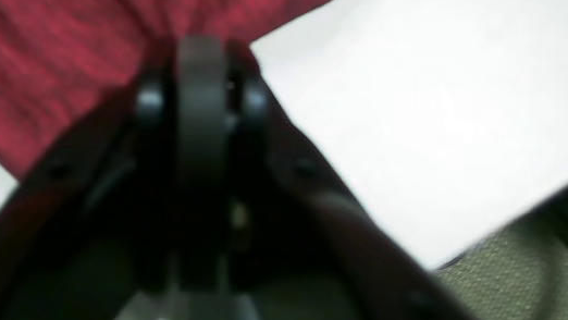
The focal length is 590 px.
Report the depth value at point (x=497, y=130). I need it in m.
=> 0.093
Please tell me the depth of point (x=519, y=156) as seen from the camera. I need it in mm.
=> 93
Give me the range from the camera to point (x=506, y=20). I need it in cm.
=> 9.2
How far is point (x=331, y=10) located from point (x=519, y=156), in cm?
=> 3.5
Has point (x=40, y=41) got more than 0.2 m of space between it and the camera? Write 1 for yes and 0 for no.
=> 0
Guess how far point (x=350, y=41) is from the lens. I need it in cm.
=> 9.3
